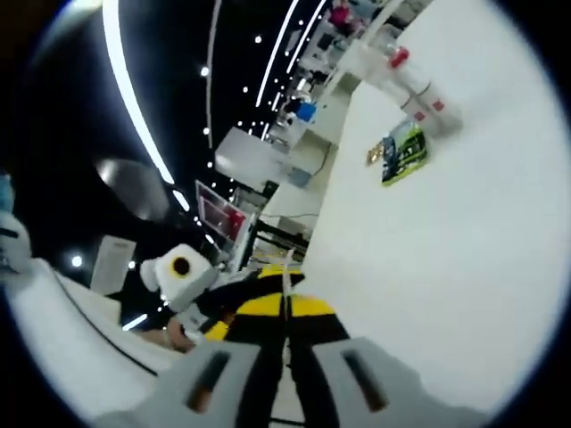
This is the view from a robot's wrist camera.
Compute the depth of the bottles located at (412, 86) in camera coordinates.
Measured from the camera, the bottles located at (412, 86) is 6.2 inches away.
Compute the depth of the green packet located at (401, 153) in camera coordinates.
The camera sees the green packet located at (401, 153) at a depth of 11.3 inches.
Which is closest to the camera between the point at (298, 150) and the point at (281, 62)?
Between the point at (281, 62) and the point at (298, 150), the nearer to the camera turns out to be the point at (298, 150).
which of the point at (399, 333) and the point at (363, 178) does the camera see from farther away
Comparing how far the point at (399, 333) and the point at (363, 178) are from the camera, the farther is the point at (363, 178).
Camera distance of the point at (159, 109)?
In camera coordinates, the point at (159, 109) has a depth of 78.5 inches.
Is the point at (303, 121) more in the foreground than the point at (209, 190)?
no
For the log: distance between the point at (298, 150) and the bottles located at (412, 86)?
Taking depth into account, the point at (298, 150) and the bottles located at (412, 86) are 142.8 inches apart.
